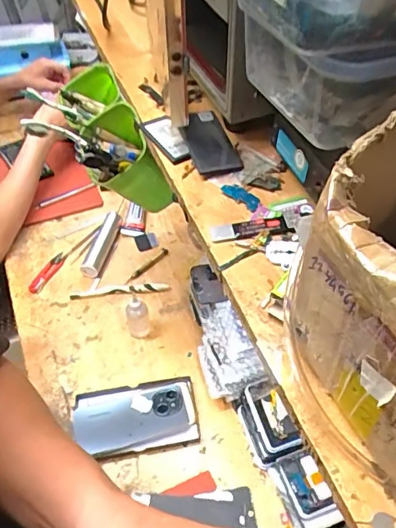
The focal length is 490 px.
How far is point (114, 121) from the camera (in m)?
0.623
